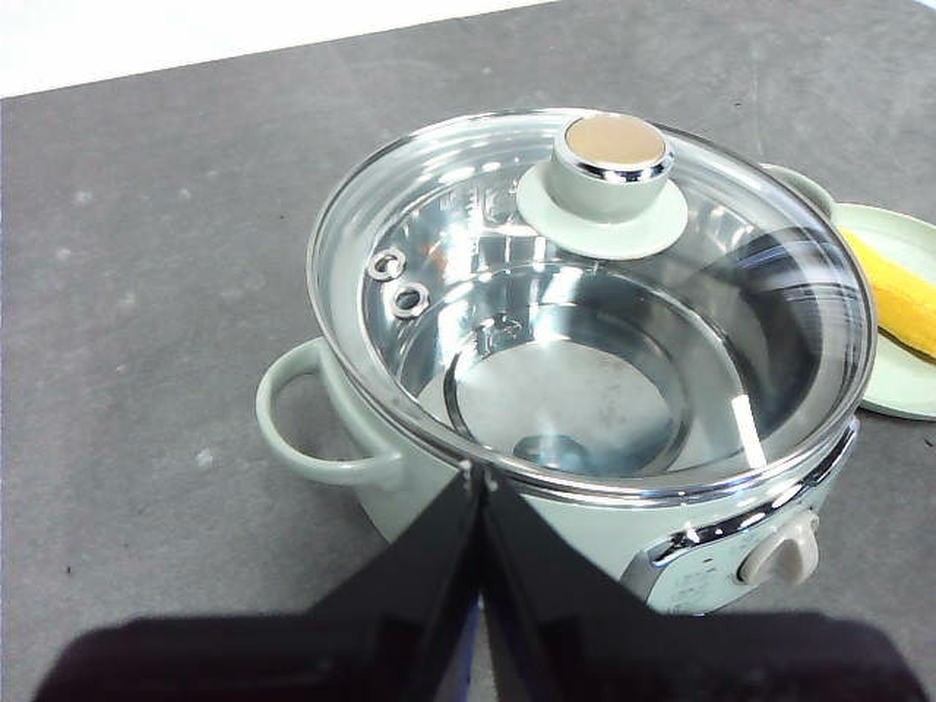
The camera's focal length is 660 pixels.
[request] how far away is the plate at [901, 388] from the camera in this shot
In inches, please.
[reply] Close to 16.8 in.
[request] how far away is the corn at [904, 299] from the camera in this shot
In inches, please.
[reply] Close to 17.1 in.
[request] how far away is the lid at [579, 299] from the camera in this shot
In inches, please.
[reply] Close to 14.5 in.
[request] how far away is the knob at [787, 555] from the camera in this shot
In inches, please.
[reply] Close to 10.2 in.
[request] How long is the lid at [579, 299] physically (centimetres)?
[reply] My estimate is 23.1 cm.
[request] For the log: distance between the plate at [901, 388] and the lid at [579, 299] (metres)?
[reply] About 0.228 m.
